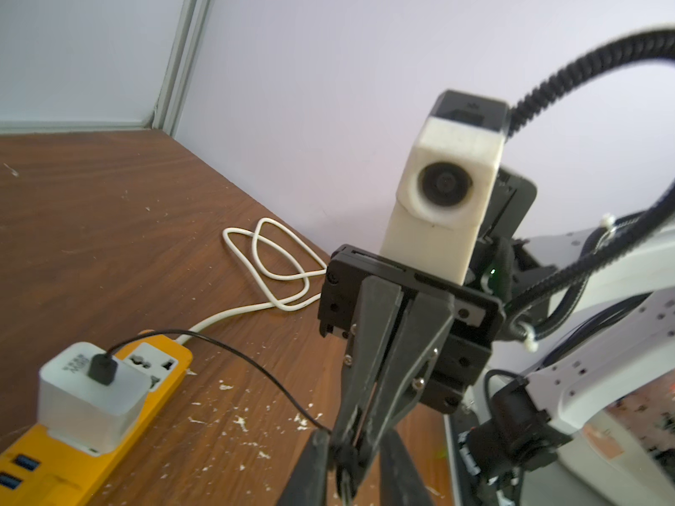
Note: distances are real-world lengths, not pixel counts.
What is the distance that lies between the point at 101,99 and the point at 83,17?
111mm

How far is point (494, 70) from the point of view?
471mm

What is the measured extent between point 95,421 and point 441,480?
37.8cm

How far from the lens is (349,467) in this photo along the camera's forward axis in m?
0.09

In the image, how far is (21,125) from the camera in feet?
1.34

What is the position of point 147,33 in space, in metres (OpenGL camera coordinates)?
(-0.307, 0.332, -0.504)

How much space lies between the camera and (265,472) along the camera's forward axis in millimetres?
252

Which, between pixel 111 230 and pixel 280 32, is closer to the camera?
pixel 111 230

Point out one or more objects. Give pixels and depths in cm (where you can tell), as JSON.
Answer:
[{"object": "orange power strip", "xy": [54, 460], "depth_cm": 17.2}, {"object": "white charger", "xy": [85, 394], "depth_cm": 16.3}, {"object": "thin black cable", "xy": [260, 367]}]

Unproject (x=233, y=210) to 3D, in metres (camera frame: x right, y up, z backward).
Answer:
(-0.191, 0.071, -0.544)

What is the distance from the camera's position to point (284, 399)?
12.38 inches

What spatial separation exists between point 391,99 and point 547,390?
0.48m

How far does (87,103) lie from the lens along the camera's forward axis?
18.86 inches

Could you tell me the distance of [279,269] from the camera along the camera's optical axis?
1.578 feet

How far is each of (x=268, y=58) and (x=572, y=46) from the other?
0.49 m

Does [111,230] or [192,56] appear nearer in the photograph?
[111,230]

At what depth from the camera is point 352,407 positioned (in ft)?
0.34

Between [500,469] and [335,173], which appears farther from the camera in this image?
[335,173]
